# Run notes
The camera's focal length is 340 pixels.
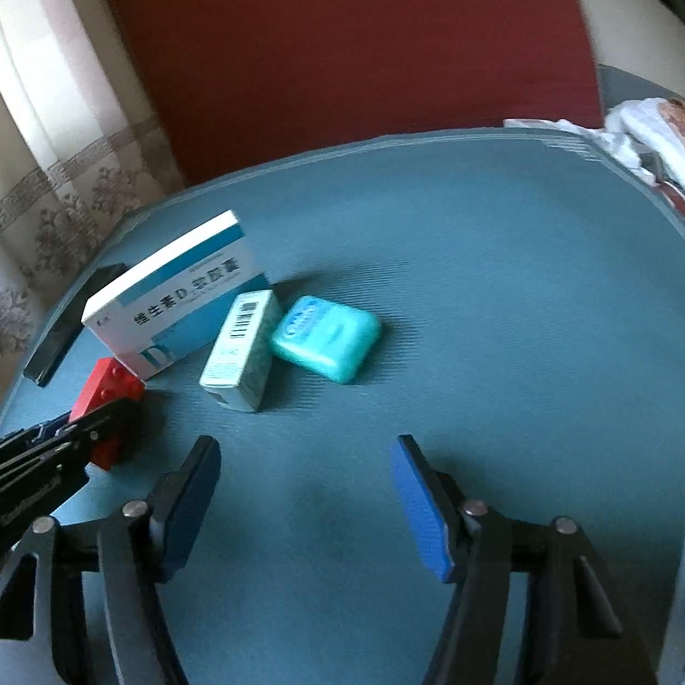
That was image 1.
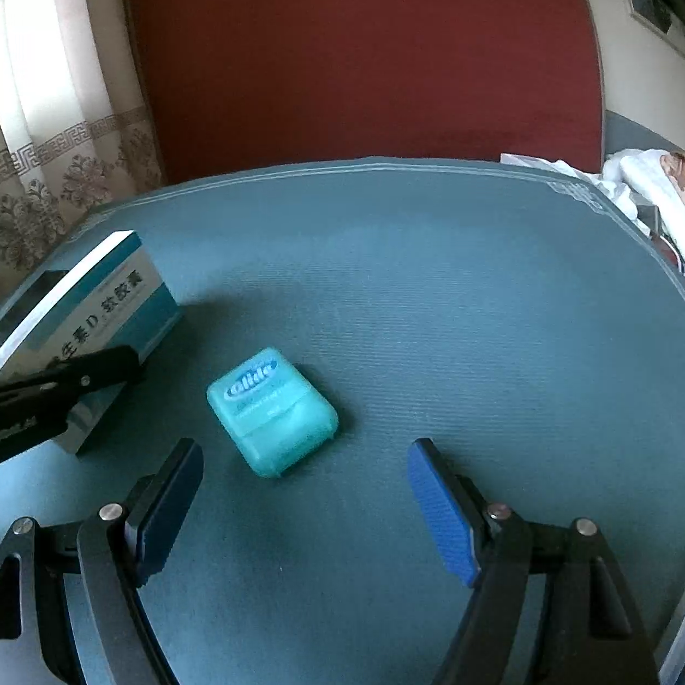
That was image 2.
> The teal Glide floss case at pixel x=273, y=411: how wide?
~3.6 cm
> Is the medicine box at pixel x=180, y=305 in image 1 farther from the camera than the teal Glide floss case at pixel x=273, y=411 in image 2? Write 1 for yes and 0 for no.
1
